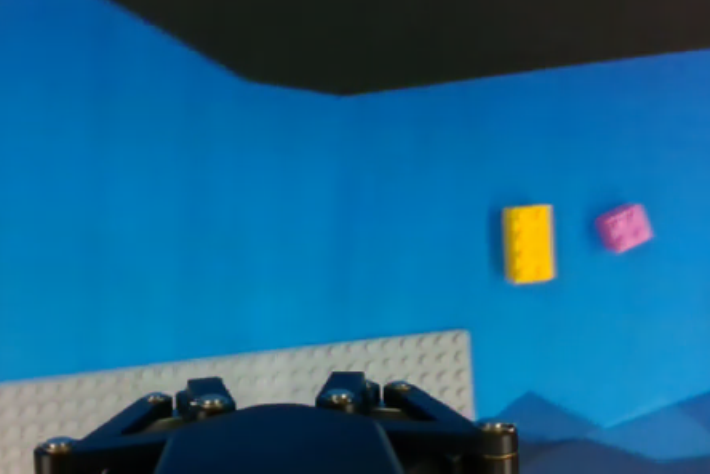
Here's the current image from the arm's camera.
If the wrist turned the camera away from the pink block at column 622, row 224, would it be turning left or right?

Left

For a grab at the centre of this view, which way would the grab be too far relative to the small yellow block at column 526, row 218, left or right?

Left

